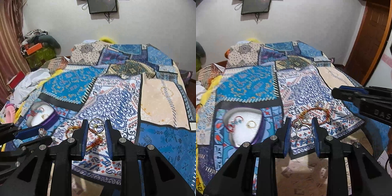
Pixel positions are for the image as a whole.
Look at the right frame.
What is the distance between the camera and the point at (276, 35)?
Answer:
about 118.0cm
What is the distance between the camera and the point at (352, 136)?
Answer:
about 13.7cm
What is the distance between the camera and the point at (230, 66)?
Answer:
about 45.8cm
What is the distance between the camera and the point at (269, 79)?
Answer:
about 32.0cm
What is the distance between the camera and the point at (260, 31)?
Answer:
about 105.3cm
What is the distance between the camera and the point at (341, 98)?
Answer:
about 13.5cm
